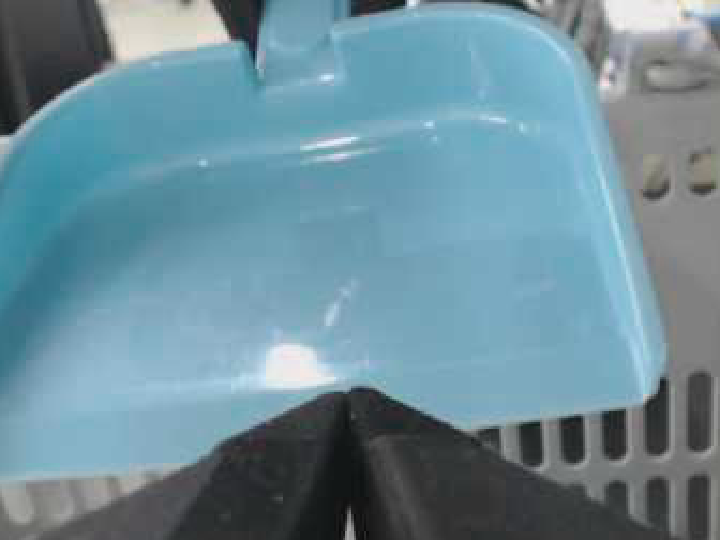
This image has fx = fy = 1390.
the raised pan near 292,256 camera distance: 290 millimeters
far object the point at 463,298 vs the point at 511,56: the point at 511,56
range to the point at 363,71: 313 millimeters
the point at 13,309 depth: 293 millimeters
